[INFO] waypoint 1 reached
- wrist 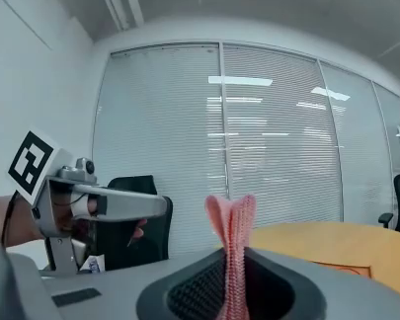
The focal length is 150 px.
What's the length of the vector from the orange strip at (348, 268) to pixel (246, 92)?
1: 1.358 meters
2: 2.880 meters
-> 1
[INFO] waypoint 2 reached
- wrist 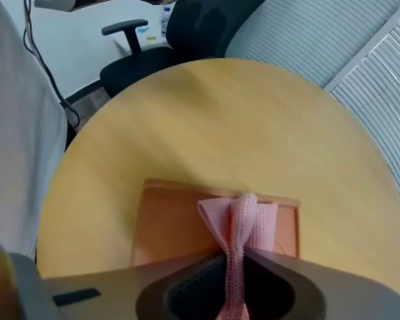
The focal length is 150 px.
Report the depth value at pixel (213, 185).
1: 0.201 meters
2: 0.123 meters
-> 1
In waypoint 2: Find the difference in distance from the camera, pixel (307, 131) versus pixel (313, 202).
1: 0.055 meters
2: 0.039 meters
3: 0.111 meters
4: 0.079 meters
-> 4
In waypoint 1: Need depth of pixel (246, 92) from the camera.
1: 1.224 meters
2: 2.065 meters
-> 1
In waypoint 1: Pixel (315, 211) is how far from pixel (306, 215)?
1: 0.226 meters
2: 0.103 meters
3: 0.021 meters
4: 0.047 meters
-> 2
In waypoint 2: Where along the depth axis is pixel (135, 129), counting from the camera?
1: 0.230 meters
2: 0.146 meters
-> 1
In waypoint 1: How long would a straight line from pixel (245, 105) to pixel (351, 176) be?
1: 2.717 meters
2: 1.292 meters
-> 2
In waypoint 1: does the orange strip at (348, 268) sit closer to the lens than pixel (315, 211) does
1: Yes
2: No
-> 1
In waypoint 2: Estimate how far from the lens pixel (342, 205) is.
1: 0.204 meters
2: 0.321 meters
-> 1
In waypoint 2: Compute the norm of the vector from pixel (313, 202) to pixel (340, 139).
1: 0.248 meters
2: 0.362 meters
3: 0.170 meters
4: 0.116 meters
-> 1
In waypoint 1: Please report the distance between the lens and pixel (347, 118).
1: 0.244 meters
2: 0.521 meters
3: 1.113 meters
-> 3
